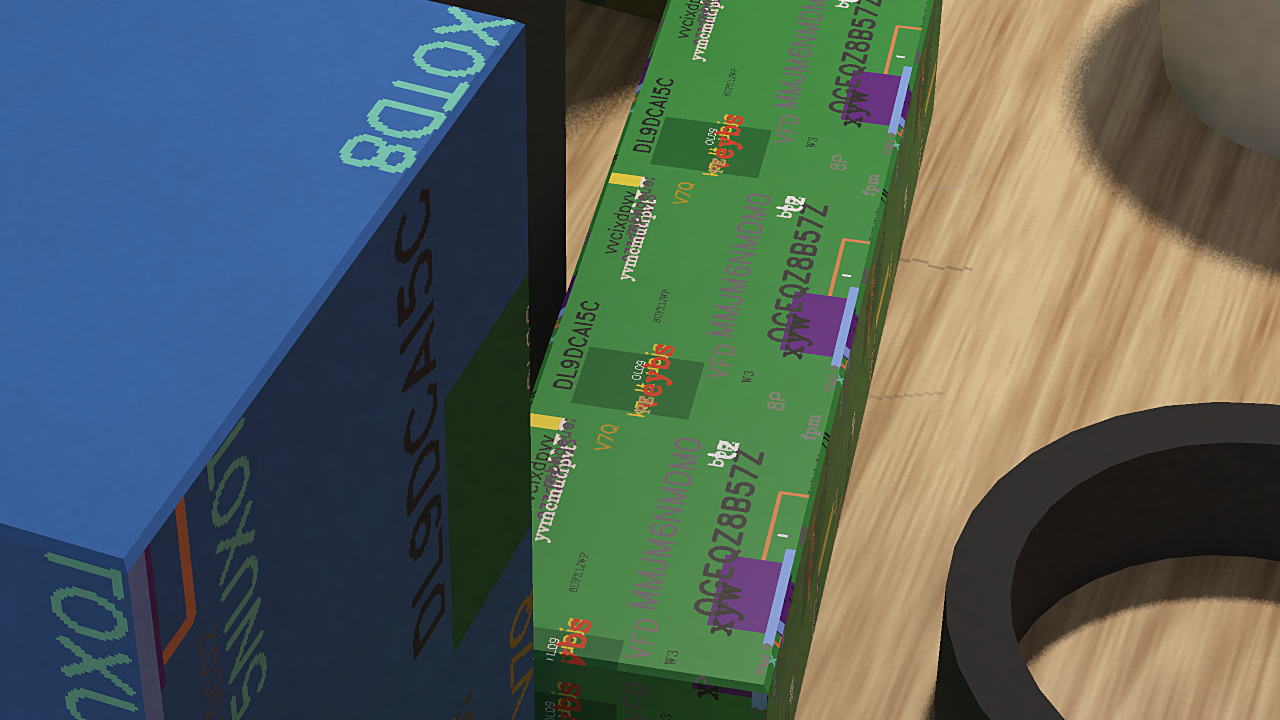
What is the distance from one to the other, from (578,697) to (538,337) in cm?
10.1

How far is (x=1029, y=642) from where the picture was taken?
1.671 ft

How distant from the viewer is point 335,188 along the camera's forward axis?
0.34 meters

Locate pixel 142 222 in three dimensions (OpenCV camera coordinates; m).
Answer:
(-0.050, -0.014, 0.336)

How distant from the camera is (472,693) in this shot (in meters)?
0.41

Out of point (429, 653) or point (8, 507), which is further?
point (429, 653)

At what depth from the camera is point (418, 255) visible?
35.1cm

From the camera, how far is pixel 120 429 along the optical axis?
0.31 m

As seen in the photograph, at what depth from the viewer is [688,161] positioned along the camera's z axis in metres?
0.54

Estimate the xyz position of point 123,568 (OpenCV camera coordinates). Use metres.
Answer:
(-0.047, 0.019, 0.299)

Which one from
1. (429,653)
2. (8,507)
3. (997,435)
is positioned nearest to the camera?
(8,507)

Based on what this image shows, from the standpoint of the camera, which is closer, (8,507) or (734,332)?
(8,507)

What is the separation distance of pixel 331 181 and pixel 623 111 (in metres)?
0.27

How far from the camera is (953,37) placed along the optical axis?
63.1 cm

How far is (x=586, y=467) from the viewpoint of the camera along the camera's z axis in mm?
481

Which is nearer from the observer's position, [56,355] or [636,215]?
[56,355]

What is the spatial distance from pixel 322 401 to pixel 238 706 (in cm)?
3.2

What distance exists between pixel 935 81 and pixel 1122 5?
2.12 inches

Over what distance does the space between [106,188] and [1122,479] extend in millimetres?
214

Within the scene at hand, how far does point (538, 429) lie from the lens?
48.8cm

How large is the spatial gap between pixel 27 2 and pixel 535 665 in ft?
0.43

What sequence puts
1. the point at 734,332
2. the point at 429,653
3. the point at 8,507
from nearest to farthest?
the point at 8,507
the point at 429,653
the point at 734,332

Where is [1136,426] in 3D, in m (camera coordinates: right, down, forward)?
(0.076, 0.010, 0.511)
